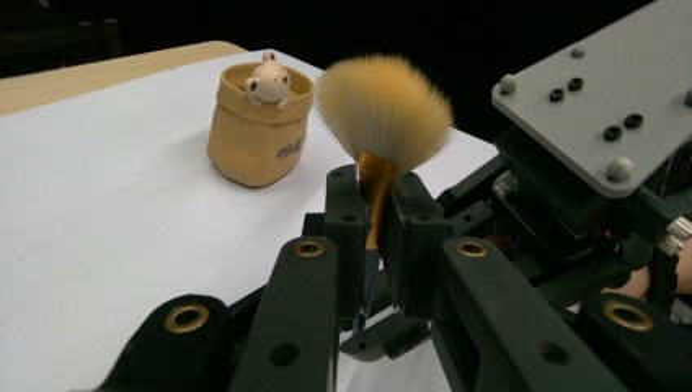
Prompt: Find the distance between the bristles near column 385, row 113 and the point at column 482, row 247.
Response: 1.6in.

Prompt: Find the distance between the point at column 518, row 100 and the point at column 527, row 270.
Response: 2.7in.

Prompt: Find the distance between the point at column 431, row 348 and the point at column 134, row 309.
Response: 6.9in.

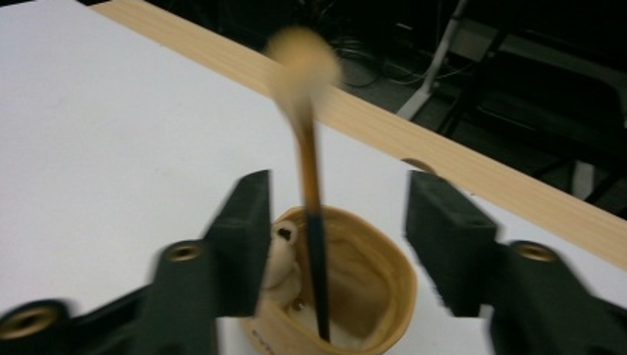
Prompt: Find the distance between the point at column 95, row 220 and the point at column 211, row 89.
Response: 7.3in.

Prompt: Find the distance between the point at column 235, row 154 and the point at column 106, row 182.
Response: 4.1in.

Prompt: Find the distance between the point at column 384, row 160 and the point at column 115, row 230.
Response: 9.1in.

